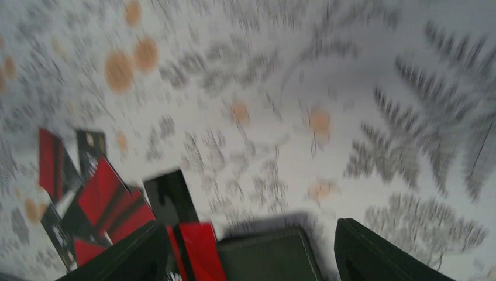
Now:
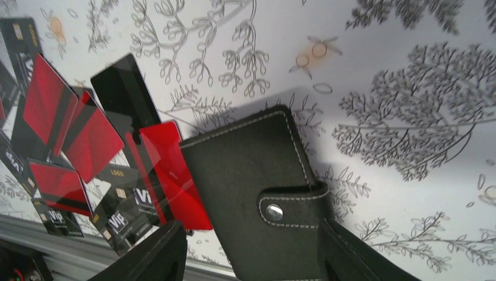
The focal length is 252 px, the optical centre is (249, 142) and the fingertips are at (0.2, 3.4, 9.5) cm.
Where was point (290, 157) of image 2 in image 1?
[305, 268]
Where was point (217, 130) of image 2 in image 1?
[248, 239]
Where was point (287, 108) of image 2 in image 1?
[302, 228]
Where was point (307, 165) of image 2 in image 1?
[319, 275]
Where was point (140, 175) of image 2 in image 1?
[175, 261]
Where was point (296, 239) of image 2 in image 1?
out of view
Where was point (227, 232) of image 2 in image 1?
out of view
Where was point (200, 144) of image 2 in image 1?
[234, 249]
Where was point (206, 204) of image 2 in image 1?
out of view
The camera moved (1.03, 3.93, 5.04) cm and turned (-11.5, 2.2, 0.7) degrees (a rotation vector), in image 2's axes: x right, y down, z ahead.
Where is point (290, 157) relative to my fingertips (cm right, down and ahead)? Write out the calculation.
Match in image 1: (305, 268)
Lens distortion: small
Without the rotation = (305, 268) rotated by (11.5, -2.2, -0.7) degrees = (292, 209)
Shift in y = 209 - 157 = 52 px
Pixels from centre = 209 - 142 = 67 px
Depth = (focal length × move down - pixels from centre × move ahead) / shift = (252 × 3.93 - 67 × 5.04) / 52 = (990.36 - 337.68) / 52 = 652.68 / 52 = 12.6 cm
Right of the camera = (x - centre x) × depth / focal length = (290 - 249) × 12.6 / 252 = 2.1 cm
Down from the camera = (y - centre y) × depth / focal length = (157 - 142) × 12.6 / 252 = 0.8 cm
From the fingertips = (right, down, depth) - fingertips = (2.1, 0.8, 12.6) - (0.2, 3.4, 9.5) = (1.9, -2.6, 3.1) cm
Would closing now pinch that exact spot? no
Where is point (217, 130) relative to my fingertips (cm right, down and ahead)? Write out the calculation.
Match in image 1: (248, 239)
Lens distortion: small
Without the rotation = (248, 239) rotated by (11.5, -2.2, -0.7) degrees = (239, 185)
Shift in y = 185 - 130 = 55 px
Pixels from centre = 185 - 142 = 43 px
Depth = (focal length × move down - pixels from centre × move ahead) / shift = (252 × 3.93 - 43 × 5.04) / 55 = (990.36 - 216.72) / 55 = 773.64 / 55 = 14.1 cm
Right of the camera = (x - centre x) × depth / focal length = (217 - 249) × 14.1 / 252 = -1.8 cm
Down from the camera = (y - centre y) × depth / focal length = (130 - 142) × 14.1 / 252 = -0.7 cm
From the fingertips = (right, down, depth) - fingertips = (-1.8, -0.7, 14.1) - (0.2, 3.4, 9.5) = (-2.0, -4.1, 4.6) cm
Would closing now pinch that exact spot? no
